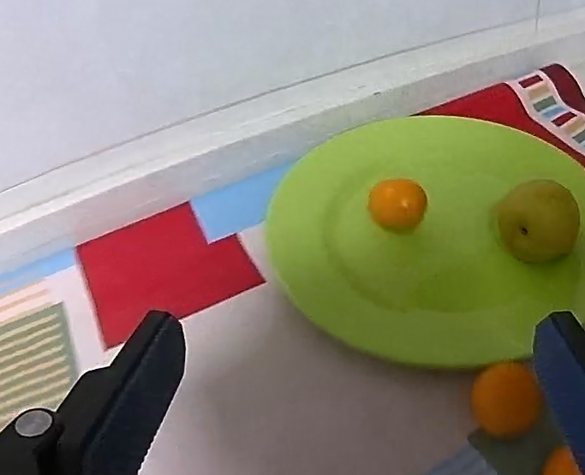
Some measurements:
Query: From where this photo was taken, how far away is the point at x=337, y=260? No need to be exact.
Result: 0.31 m
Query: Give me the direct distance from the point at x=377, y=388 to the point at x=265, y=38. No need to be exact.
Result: 0.23 m
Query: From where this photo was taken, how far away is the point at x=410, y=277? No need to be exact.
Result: 0.30 m
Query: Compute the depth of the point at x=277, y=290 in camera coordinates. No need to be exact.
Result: 0.31 m
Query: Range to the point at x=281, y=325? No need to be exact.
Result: 0.29 m
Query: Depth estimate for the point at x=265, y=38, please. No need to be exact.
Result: 0.33 m
